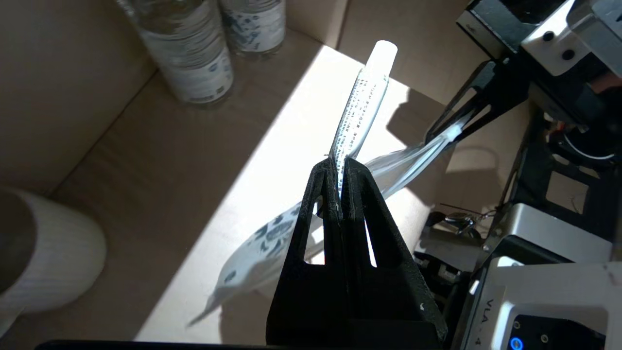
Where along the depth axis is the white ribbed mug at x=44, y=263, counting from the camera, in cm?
About 22.3 centimetres from the camera.
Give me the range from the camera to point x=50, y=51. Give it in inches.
Roughly 9.3 inches from the viewpoint.
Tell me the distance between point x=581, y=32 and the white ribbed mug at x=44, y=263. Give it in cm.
Roughly 36.7 centimetres in a straight line.
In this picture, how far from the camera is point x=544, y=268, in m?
Roughly 0.339 metres from the viewpoint.
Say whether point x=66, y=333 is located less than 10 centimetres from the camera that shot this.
Nope
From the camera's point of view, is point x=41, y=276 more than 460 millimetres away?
Nope
